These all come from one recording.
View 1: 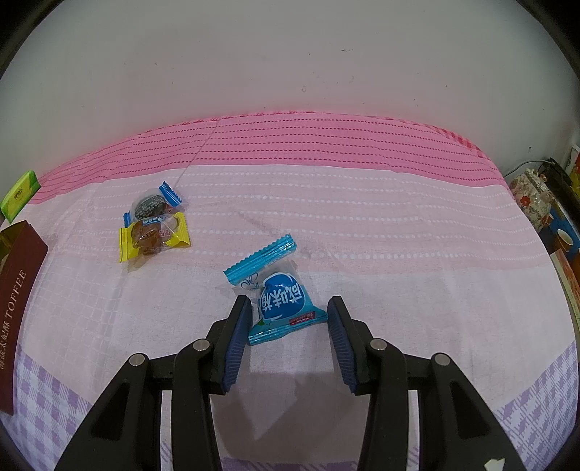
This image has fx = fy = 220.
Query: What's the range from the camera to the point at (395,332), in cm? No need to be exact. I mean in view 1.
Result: 12 centimetres or so.
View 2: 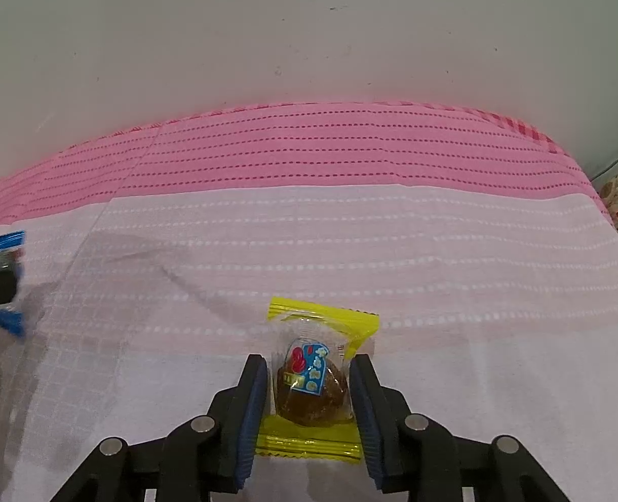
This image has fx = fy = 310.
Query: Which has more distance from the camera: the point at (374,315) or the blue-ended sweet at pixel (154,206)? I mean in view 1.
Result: The blue-ended sweet at pixel (154,206) sits farther back.
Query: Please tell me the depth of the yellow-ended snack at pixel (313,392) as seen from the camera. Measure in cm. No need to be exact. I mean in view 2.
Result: Somewhere near 11 centimetres.
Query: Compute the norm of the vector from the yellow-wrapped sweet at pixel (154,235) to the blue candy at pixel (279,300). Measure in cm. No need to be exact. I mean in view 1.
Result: About 12 centimetres.
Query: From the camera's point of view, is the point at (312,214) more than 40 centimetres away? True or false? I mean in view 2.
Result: false
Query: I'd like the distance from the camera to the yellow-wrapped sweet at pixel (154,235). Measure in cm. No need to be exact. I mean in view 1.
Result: It's roughly 16 centimetres from the lens.
